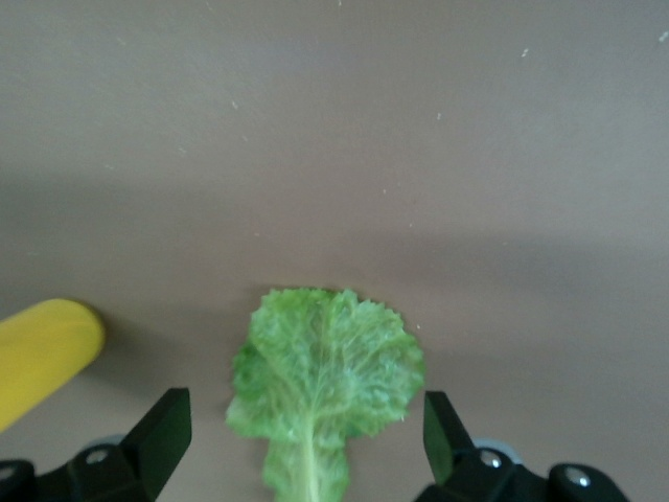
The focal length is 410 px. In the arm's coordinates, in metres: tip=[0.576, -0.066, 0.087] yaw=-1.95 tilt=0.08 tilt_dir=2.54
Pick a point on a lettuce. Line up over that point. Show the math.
Lettuce: pixel (328, 365)
Spot straight below the gripper: (319, 328)
Error right in the image ≈ 0.005 m
Error up in the image ≈ -0.023 m
Image right, in the arm's axes = (cos(yaw), sin(yaw)) = (cos(-1.95), sin(-1.95)) = (-0.370, -0.929)
Image up, in the arm's axes = (-sin(yaw), cos(yaw)) = (0.929, -0.370)
Move = error right × image right + error up × image up = 0.005 × (-0.370, -0.929) + (-0.023) × (0.929, -0.370) = (-0.023, 0.004) m
New position = tip + move = (0.576, -0.066) + (-0.023, 0.004) = (0.553, -0.062) m
Length of the move = √((-0.023)² + 0.004²) = 0.023 m
Lined up before the move (within 0.02 m)? 0.023 ≥ 0.02, so no
